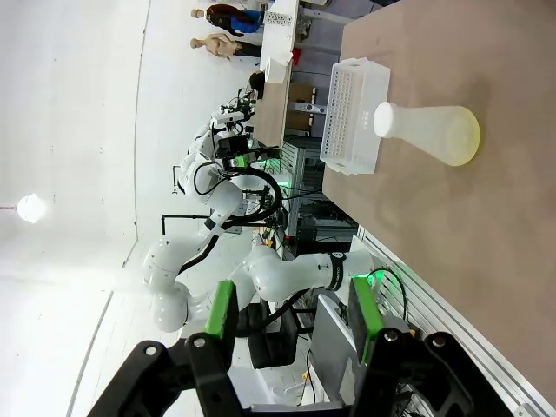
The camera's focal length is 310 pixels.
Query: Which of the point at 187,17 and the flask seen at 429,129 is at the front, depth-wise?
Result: flask seen at 429,129
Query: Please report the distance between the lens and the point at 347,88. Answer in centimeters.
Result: 84.1
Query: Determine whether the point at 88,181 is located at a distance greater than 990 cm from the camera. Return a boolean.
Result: False
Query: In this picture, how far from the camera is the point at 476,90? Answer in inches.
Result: 16.9
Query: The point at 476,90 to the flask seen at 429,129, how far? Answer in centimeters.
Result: 14.0
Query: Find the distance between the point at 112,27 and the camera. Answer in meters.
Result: 3.883
